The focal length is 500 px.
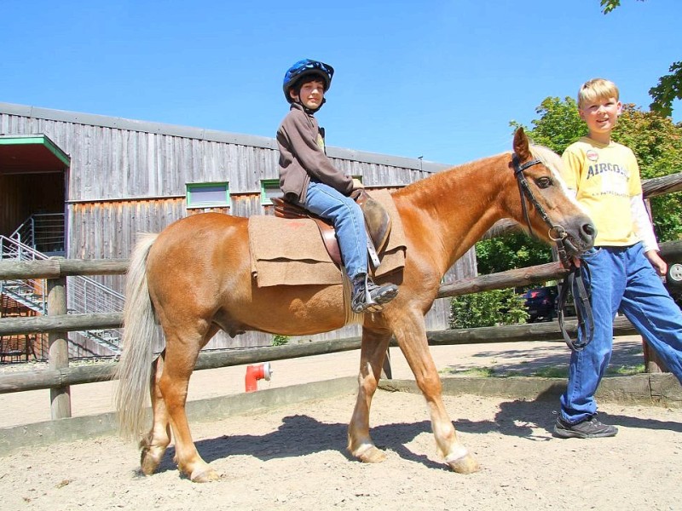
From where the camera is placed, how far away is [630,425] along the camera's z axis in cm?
396

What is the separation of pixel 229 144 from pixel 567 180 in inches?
522

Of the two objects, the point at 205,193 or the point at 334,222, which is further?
the point at 205,193

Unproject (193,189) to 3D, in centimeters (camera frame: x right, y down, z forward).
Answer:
(-454, -204, 1559)

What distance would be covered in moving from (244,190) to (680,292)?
12.9 m

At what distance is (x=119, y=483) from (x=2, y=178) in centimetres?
1988

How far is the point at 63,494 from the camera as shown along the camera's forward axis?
11.0ft

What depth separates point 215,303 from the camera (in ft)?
12.3

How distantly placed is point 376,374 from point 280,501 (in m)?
1.35

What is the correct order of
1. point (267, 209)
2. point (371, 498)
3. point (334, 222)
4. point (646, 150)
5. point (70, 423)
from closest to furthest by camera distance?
point (371, 498) → point (334, 222) → point (70, 423) → point (267, 209) → point (646, 150)

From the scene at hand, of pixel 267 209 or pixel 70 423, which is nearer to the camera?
pixel 70 423

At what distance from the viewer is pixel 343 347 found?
20.8ft

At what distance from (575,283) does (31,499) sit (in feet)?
13.3

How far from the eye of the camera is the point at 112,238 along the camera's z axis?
15.2 metres

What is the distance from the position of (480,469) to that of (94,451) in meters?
3.23

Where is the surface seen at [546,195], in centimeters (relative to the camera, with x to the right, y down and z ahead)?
(153, -45, 375)

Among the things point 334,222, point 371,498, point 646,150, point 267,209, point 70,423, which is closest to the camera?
point 371,498

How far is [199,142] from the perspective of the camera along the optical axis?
15.7 metres

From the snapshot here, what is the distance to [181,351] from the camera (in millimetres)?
3715

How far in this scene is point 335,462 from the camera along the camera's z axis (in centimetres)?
377

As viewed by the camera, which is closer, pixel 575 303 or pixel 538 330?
pixel 575 303

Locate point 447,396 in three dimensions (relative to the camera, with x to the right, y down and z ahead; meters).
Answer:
(1.19, 1.58, 5.66)

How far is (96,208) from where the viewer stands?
15.4 metres
